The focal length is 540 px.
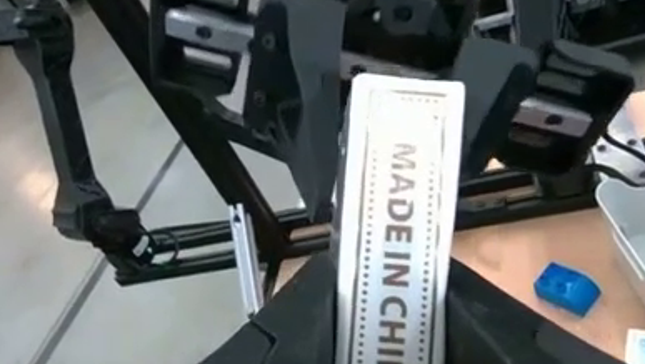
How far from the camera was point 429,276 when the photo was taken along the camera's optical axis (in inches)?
3.47

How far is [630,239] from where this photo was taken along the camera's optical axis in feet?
1.680

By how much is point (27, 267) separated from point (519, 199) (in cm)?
280.9

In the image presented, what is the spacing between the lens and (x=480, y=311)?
0.252 feet

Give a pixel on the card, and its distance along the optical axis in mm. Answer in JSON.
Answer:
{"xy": [390, 279], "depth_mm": 86}

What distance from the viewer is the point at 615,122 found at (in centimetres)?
60.4

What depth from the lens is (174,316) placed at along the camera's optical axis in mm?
2032

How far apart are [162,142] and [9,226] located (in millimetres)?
1060

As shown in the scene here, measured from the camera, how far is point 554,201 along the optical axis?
1.900ft

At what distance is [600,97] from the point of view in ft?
0.698

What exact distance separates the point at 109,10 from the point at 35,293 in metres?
2.453

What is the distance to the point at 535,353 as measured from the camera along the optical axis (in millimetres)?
64

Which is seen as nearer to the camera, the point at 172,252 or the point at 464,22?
the point at 464,22

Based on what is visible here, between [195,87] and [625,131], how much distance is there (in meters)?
0.528

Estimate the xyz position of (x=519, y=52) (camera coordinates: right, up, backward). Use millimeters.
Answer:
(69, 45, -187)

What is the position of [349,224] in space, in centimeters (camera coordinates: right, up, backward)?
(0.4, -0.7, -8.8)

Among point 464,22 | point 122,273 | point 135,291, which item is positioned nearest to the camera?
point 464,22

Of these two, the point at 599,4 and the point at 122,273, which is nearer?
the point at 122,273
